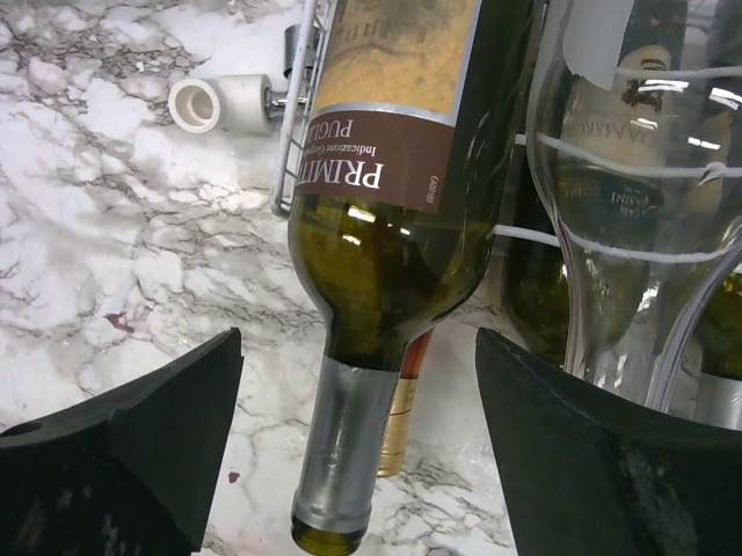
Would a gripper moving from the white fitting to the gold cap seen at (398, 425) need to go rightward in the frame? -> yes
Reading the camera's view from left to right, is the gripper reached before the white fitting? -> no
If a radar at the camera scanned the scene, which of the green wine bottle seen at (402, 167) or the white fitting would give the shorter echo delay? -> the green wine bottle
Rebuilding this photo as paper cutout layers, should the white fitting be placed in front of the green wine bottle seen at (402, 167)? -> no
